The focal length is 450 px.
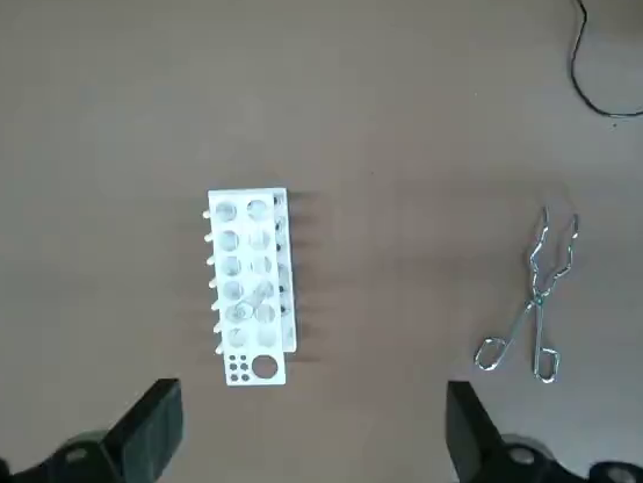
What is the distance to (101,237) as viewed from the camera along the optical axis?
61.5 cm

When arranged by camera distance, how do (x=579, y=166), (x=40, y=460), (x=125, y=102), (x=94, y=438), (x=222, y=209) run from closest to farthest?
1. (x=94, y=438)
2. (x=222, y=209)
3. (x=579, y=166)
4. (x=125, y=102)
5. (x=40, y=460)

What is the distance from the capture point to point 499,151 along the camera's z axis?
0.550 metres

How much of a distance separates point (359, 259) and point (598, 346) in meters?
0.342

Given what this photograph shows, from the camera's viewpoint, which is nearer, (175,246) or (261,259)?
(261,259)

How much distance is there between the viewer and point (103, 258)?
621mm

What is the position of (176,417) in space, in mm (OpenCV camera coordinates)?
(-46, 56, 144)

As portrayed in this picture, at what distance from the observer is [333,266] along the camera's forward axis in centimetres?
59.4

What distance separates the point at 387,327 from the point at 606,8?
471 mm

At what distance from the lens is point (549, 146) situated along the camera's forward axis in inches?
21.39

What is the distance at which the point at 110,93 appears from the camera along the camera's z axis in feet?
1.902

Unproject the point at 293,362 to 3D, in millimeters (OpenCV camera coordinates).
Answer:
(-39, 168, 624)

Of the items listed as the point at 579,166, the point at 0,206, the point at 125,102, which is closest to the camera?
the point at 579,166

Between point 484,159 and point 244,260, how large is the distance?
12.52 inches

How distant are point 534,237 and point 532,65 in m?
0.211

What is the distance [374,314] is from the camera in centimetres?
60.2

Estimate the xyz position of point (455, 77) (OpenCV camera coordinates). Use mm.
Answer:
(163, -200, 539)

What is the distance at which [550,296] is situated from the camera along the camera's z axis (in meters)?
0.576

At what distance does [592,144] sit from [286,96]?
384mm

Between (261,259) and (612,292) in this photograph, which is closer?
(261,259)

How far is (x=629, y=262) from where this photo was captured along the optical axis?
560 millimetres

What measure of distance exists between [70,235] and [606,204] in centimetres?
70.3

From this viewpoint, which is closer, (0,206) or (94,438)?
(94,438)
